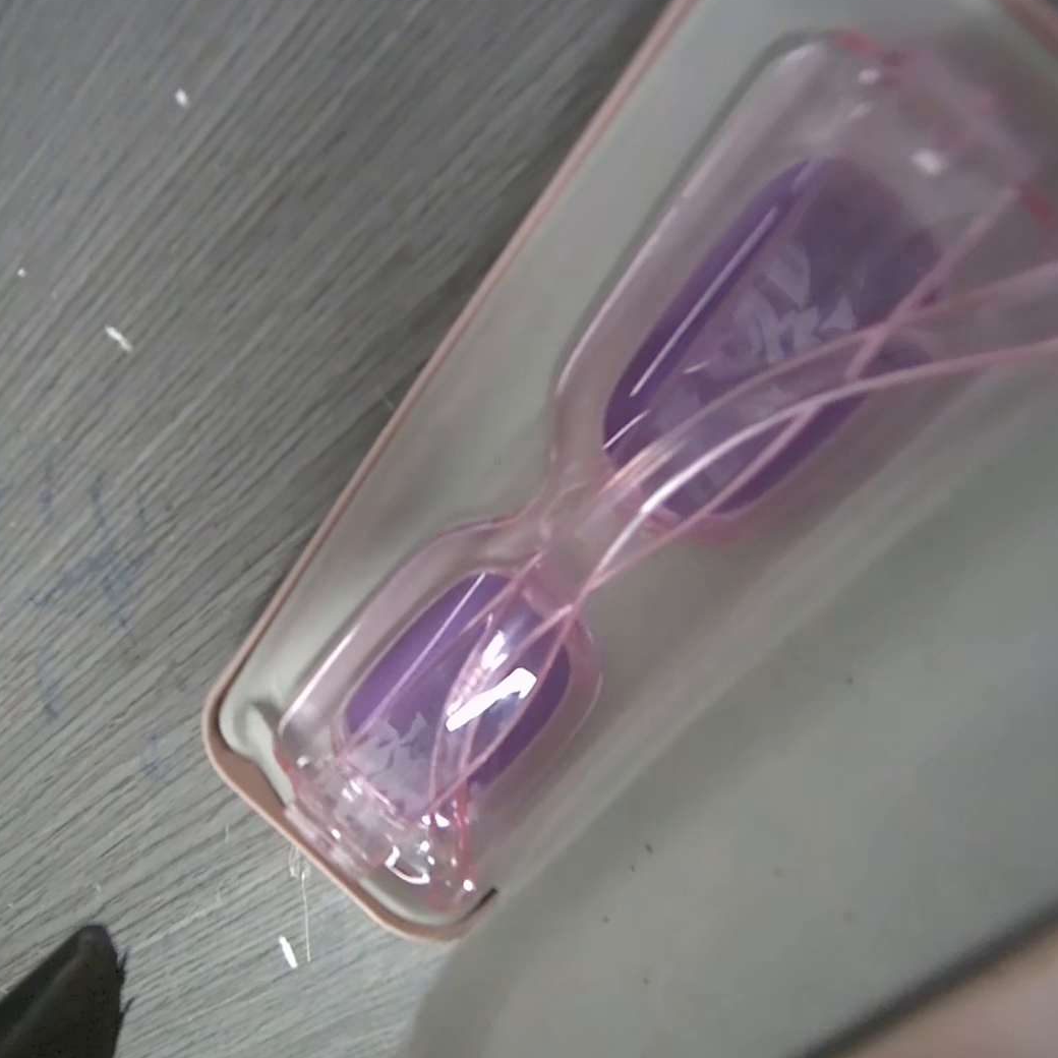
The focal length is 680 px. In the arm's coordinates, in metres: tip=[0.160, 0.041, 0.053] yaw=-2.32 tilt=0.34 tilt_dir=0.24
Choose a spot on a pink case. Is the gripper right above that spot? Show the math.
Pink case: at (429, 480)
Spot straight below the gripper: (516, 768)
Error right in the picture ≈ -0.018 m
Error up in the picture ≈ 0.054 m
Picture right, in the arm's axes = (cos(yaw), sin(yaw)) = (cos(-2.32), sin(-2.32)) = (-0.681, -0.732)
Picture up, in the arm's axes = (-sin(yaw), cos(yaw)) = (0.732, -0.681)
Move = error right * picture right + error up * picture up = -0.018 * (-0.681, -0.732) + 0.054 * (0.732, -0.681) = (0.052, -0.024) m
Target = tip + move = (0.160, 0.041) + (0.052, -0.024) = (0.212, 0.017) m
Distance to move = sqrt(0.052^2 + (-0.024)^2) = 0.057 m
Lined up (within 0.02 m)? 0.057 >= 0.02, so no
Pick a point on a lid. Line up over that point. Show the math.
Lid: at (981, 957)
Spot straight below the gripper: (516, 768)
Error right in the picture ≈ 0.086 m
Error up in the picture ≈ -0.022 m
Picture right, in the arm's axes = (cos(yaw), sin(yaw)) = (cos(-2.32), sin(-2.32)) = (-0.681, -0.732)
Picture up, in the arm's axes = (-sin(yaw), cos(yaw)) = (0.732, -0.681)
Move = error right * picture right + error up * picture up = 0.086 * (-0.681, -0.732) + (-0.022) * (0.732, -0.681) = (-0.075, -0.048) m
Target = tip + move = (0.160, 0.041) + (-0.075, -0.048) = (0.085, -0.007) m
Distance to move = sqrt((-0.075)^2 + (-0.048)^2) = 0.089 m
Already lined up (within 0.02 m)? 0.089 >= 0.02, so no
